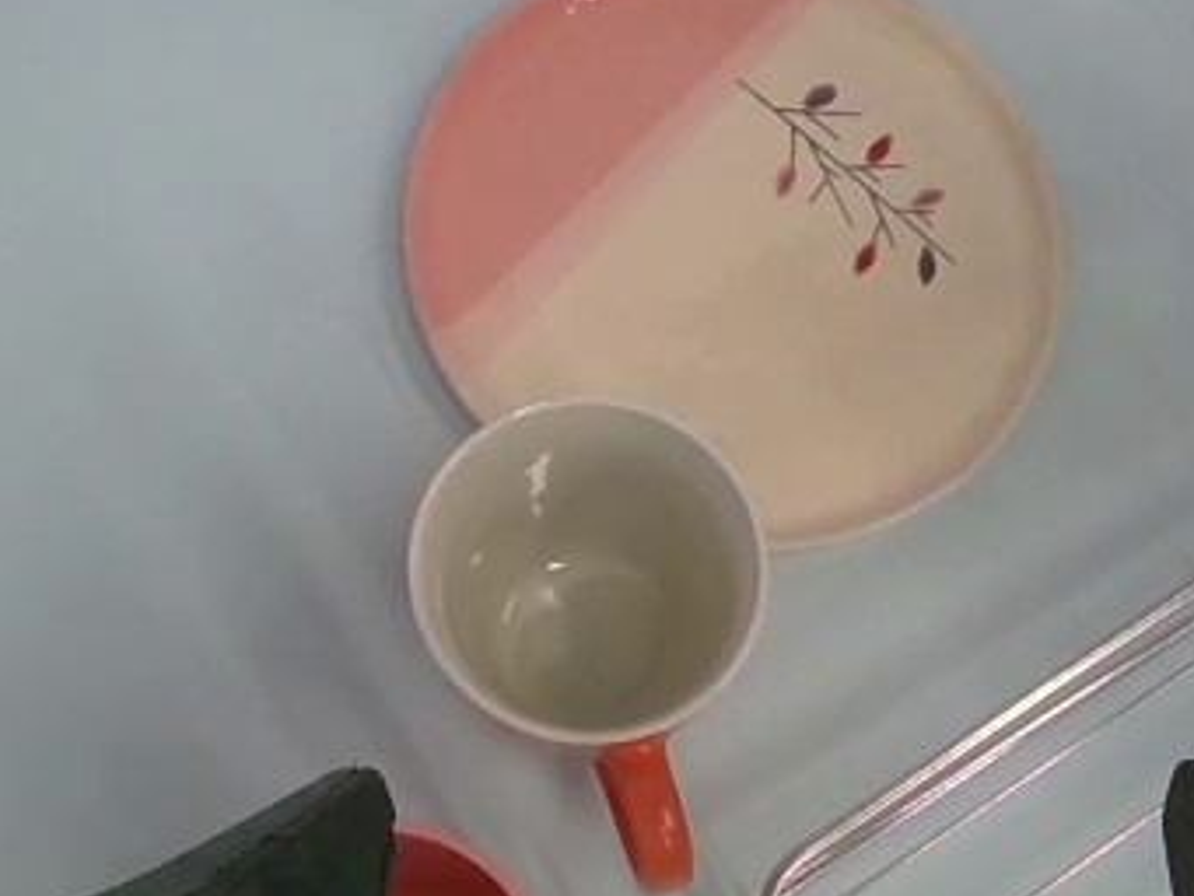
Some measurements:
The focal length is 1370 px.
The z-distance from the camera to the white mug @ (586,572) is 410 mm.
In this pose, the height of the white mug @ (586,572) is 91 mm.
